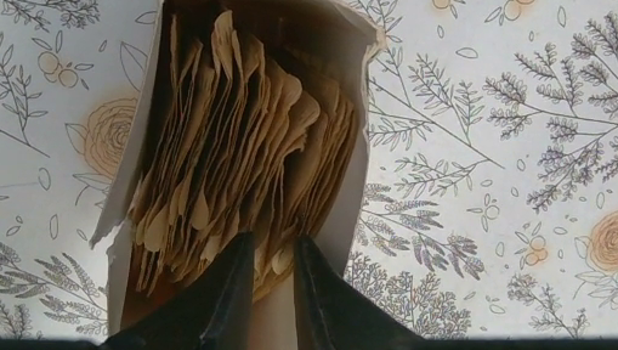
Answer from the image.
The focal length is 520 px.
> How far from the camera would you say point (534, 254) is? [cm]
30.3 centimeters
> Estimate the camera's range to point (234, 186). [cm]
14.7 centimeters
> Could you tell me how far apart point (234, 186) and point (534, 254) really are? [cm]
22.0 centimeters
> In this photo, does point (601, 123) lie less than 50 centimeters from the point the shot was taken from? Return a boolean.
true
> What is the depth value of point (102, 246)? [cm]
25.5 centimeters
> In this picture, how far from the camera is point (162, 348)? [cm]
7.0 centimeters
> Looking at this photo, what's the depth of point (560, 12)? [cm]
26.2 centimeters
